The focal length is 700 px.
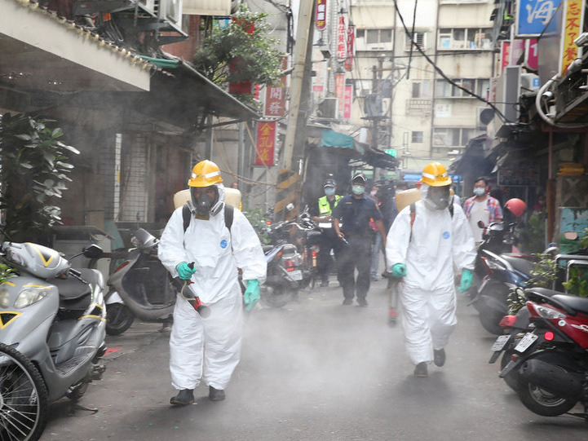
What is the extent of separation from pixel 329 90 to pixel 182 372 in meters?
29.3

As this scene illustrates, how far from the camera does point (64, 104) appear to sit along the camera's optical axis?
9648 mm

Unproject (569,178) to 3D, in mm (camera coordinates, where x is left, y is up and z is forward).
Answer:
(-4357, 657, 11055)

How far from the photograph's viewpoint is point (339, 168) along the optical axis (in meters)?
29.9

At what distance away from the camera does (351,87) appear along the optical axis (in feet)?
119

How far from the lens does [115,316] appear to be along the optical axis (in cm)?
827

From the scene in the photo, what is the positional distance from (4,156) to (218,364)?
2.81m

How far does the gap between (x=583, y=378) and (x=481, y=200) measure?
26.0 ft

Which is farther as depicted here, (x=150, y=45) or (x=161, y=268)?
(x=150, y=45)

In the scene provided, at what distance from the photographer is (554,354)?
5062mm

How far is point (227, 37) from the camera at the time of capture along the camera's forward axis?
46.7 feet

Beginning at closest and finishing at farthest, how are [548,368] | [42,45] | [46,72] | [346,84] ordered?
[548,368]
[42,45]
[46,72]
[346,84]

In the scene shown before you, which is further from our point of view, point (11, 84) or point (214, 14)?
point (214, 14)

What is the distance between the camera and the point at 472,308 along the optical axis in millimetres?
11164

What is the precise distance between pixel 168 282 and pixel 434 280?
3412mm

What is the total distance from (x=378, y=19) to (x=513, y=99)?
39.0 metres

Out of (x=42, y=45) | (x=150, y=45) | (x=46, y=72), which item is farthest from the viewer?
(x=150, y=45)

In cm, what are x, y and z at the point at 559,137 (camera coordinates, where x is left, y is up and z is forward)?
(-561, 176, 1481)

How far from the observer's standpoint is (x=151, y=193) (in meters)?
14.3

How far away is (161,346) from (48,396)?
3.44 metres

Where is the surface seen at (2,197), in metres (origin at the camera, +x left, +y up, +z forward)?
(2.64, 0.21, 6.33)

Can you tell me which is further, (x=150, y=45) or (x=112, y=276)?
(x=150, y=45)

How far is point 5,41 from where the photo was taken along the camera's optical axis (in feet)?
20.0
